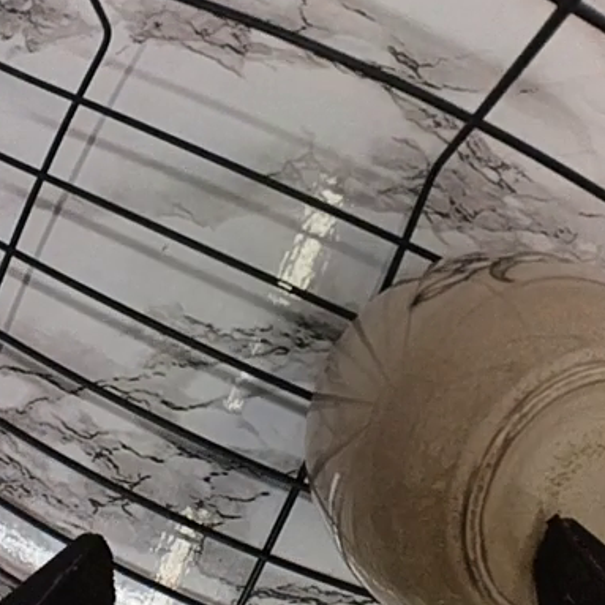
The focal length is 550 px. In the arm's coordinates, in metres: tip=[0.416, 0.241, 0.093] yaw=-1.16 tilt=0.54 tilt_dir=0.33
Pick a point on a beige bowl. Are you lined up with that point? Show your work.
Beige bowl: pixel (499, 394)
Going straight down, the gripper lands at: (308, 466)
Gap right in the image ≈ 0.032 m
Gap up in the image ≈ 0.033 m
Image right, in the arm's axes = (cos(yaw), sin(yaw)) = (cos(-1.16), sin(-1.16)) = (0.399, -0.917)
Image up, in the arm's axes = (-sin(yaw), cos(yaw)) = (0.917, 0.399)
Move = gap right × image right + gap up × image up = 0.032 × (0.399, -0.917) + 0.033 × (0.917, 0.399) = (0.043, -0.016) m
Goal = tip + move = (0.416, 0.241) + (0.043, -0.016) = (0.459, 0.225) m
Distance to move = √(0.043² + (-0.016)²) = 0.046 m
Lined up (within 0.02 m)? 0.046 ≥ 0.02, so no
